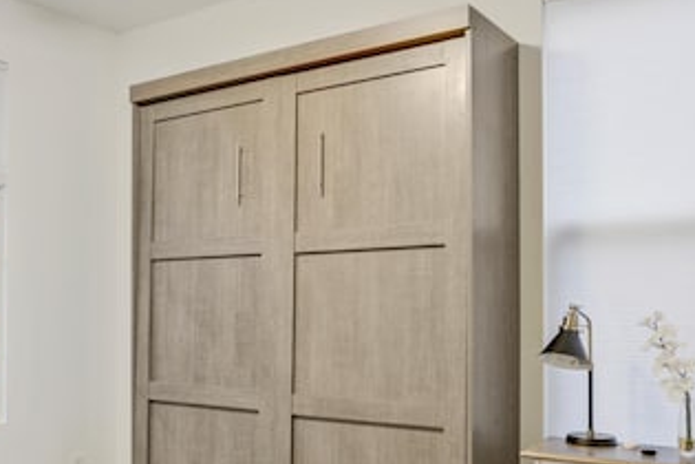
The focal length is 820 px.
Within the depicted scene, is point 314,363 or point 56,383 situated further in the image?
point 56,383

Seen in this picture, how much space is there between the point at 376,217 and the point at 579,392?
1036 mm

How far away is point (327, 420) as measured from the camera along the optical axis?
10.5ft

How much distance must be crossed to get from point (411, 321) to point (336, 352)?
1.12 feet

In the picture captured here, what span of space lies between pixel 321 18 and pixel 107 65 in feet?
4.65

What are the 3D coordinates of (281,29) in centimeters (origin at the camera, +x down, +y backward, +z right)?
(-101, -421, -35)

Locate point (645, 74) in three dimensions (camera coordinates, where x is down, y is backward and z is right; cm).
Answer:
(-58, -333, 109)

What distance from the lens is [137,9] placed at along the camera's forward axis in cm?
444

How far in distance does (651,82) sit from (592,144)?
29 centimetres

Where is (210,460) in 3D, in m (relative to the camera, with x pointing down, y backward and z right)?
(1.00, -3.49, -0.60)

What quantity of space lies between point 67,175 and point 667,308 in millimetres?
3004

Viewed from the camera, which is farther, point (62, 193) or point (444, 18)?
point (62, 193)

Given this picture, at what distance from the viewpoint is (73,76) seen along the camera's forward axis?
14.7 feet

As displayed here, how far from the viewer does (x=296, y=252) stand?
334 cm

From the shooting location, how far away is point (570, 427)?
131 inches

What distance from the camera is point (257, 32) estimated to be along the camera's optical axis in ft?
14.1

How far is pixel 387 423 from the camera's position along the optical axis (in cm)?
307

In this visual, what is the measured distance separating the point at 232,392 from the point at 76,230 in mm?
1570

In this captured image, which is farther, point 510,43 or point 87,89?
point 87,89

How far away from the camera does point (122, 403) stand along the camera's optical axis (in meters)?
4.57

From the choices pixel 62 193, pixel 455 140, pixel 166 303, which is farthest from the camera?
pixel 62 193

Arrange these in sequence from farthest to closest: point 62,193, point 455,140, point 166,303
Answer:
point 62,193, point 166,303, point 455,140

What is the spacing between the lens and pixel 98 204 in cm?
458
